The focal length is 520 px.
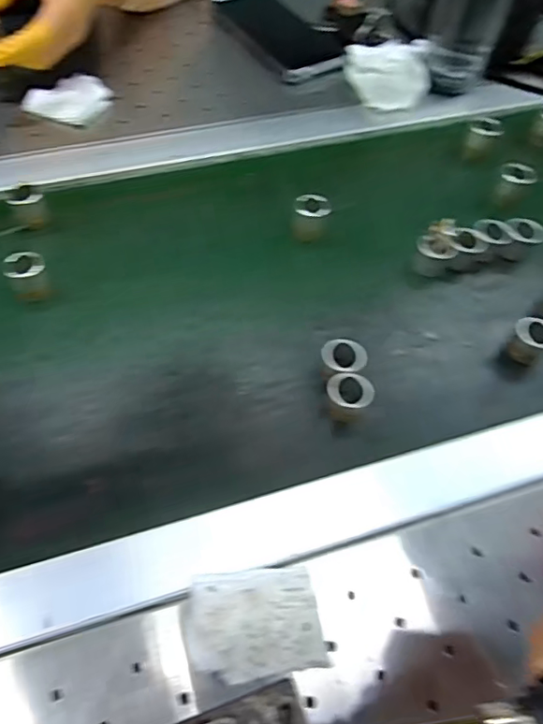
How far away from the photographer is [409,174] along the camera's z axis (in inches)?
18.44

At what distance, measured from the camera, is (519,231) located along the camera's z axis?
0.42 m

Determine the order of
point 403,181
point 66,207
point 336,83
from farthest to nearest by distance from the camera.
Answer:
1. point 336,83
2. point 403,181
3. point 66,207

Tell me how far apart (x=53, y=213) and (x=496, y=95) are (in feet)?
1.42

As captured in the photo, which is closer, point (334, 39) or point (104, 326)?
point (104, 326)

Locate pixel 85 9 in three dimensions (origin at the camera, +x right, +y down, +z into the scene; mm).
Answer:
(-164, -310, 450)

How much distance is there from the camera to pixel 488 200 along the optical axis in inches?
18.26

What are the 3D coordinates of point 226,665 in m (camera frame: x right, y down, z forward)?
(-0.023, 0.148, 0.253)

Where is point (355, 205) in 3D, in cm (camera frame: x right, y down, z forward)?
(7.0, -13.3, 44.9)

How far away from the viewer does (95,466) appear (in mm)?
307

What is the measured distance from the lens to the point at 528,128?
19.69 inches

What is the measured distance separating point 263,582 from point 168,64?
1.623 feet

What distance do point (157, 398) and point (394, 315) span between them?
0.18 metres

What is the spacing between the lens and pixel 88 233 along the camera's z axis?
406 mm

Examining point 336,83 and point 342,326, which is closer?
point 342,326

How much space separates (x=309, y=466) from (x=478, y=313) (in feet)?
0.58

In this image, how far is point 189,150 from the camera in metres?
0.47

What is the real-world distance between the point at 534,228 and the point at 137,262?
0.31 m

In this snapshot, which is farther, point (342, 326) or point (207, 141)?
point (207, 141)

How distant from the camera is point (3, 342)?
0.35 metres

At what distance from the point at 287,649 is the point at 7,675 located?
13.9 centimetres

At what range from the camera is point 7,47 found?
16.36 inches

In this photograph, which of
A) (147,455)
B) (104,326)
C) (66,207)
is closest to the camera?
(147,455)
